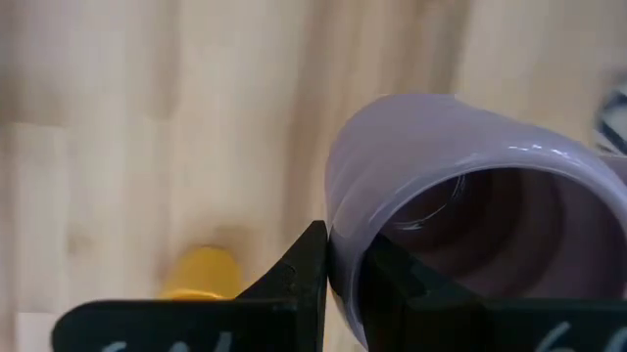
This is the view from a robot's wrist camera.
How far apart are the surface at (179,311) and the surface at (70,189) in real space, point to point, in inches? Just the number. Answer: 12.9
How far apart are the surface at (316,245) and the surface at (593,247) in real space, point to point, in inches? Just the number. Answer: 3.6
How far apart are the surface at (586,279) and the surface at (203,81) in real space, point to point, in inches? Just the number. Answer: 11.5
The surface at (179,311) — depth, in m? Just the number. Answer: 0.036
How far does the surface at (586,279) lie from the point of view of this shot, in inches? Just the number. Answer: 4.1
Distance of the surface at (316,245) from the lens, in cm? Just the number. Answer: 8.5
